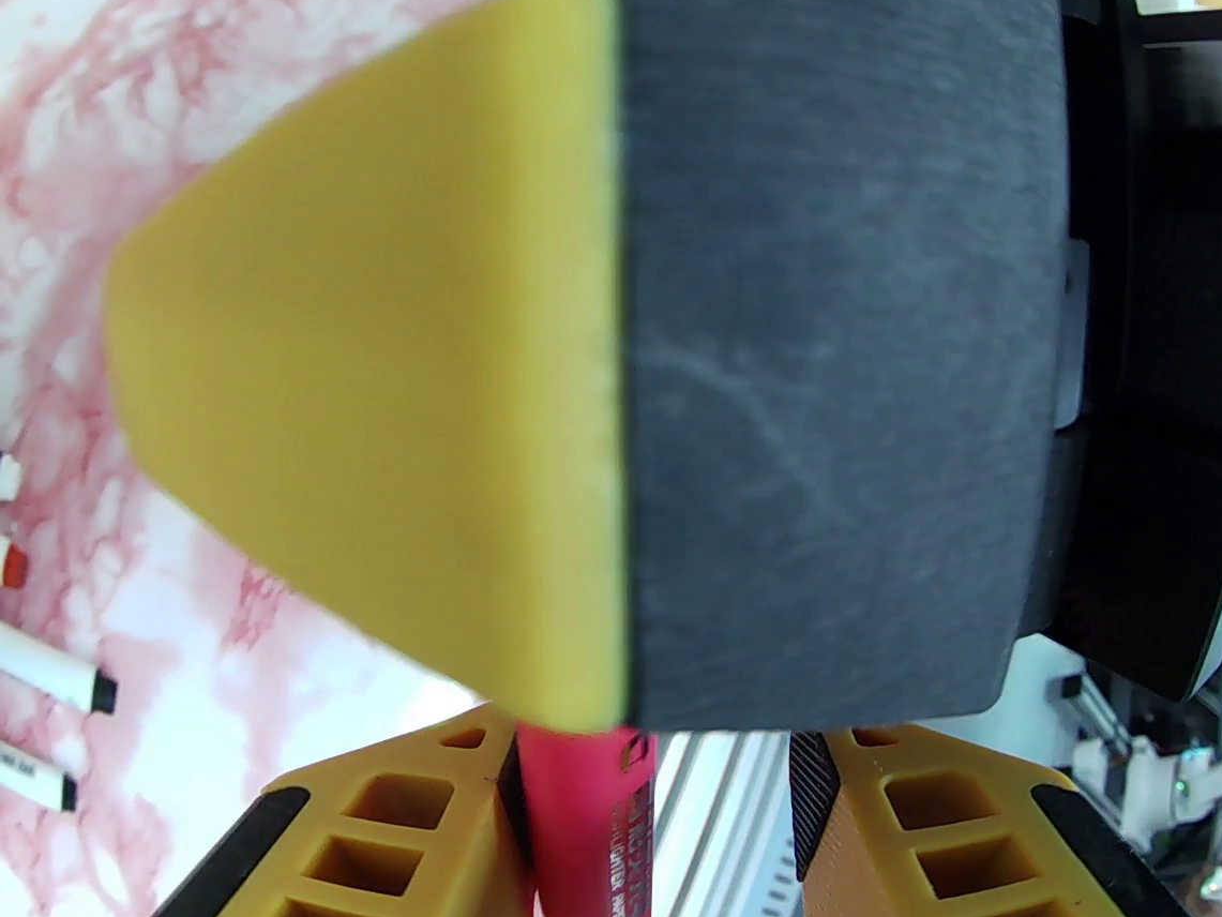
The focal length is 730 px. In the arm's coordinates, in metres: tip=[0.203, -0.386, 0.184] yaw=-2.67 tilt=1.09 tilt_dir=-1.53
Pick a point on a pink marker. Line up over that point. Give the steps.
Pink marker: at (587, 787)
Where the gripper would land: (311, 687)
Offset right in the picture ≈ -0.020 m (measured parallel to the ground, though from here the point appears right of the landing spot)
Offset up in the picture ≈ -0.009 m
Picture right, in the arm's axes = (cos(yaw), sin(yaw)) = (cos(-2.67), sin(-2.67)) = (-0.891, -0.454)
Picture up, in the arm's axes = (-sin(yaw), cos(yaw)) = (0.454, -0.891)
Move = offset right · picture right + offset up · picture up = -0.020 · (-0.891, -0.454) + (-0.009) · (0.454, -0.891) = (0.014, 0.017) m
New position = tip + move = (0.203, -0.386) + (0.014, 0.017) = (0.217, -0.369) m
Length of the move = √(0.014² + 0.017²) = 0.022 m
Already lined up (within 0.02 m)? 0.022 ≥ 0.02, so no
